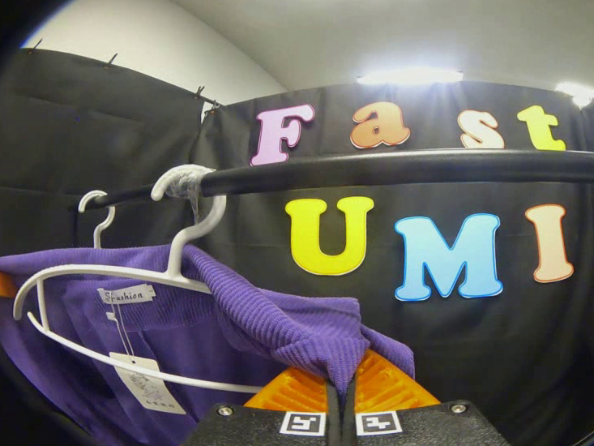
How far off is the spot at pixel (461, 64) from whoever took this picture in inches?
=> 74.4 inches
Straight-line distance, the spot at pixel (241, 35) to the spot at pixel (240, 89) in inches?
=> 27.0 inches
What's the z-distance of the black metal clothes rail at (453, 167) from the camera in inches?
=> 4.2 inches
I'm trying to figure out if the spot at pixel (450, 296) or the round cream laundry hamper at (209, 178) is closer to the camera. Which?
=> round cream laundry hamper not found
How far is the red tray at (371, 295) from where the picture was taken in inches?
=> not in this picture
